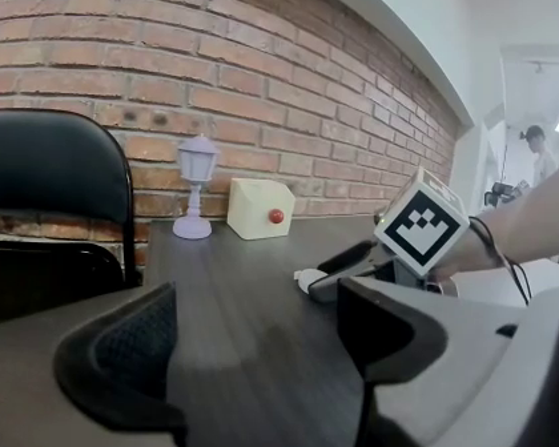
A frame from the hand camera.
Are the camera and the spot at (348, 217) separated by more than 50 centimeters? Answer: yes
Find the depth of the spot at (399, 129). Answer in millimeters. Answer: 743 millimeters
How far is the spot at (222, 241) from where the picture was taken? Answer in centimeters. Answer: 37 centimeters
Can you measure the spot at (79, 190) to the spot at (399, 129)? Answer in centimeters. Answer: 107 centimeters
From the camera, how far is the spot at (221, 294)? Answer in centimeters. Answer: 24 centimeters
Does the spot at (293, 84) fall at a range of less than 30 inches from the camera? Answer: yes
